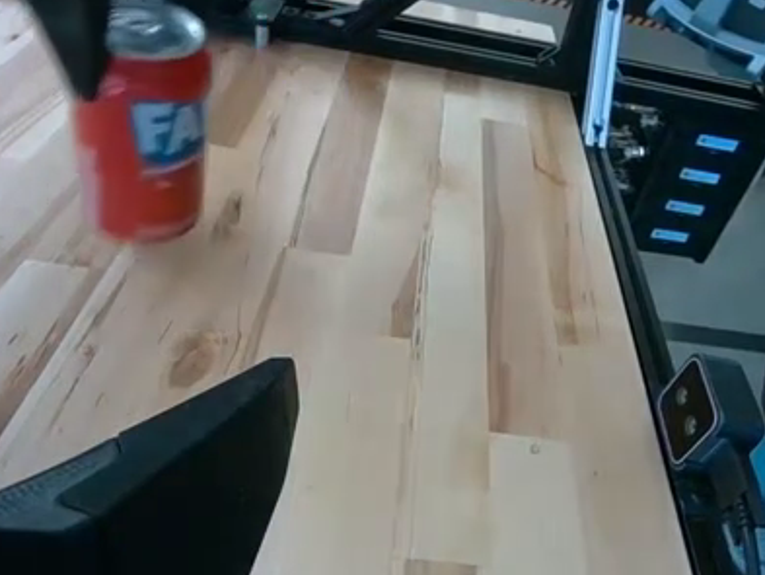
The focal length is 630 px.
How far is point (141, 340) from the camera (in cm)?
32.9
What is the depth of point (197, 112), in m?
0.320
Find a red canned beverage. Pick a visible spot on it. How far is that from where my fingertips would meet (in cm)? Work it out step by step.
Where the fingertips would meet: pixel (531, 390), depth ≈ 11.0 cm
Red canned beverage: pixel (143, 121), depth ≈ 30.4 cm
Ahead = object depth − fingertip depth = 30.4 − 11.0 = 19.4 cm
Right of the fingertips ≈ -17.0 cm
Down from the fingertips ≈ -9.6 cm
Distance = √(ahead² + right² + down²) = √(19.4² + (-17.0)² + (-9.6)²) = 27.5 cm
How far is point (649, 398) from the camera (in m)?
0.368
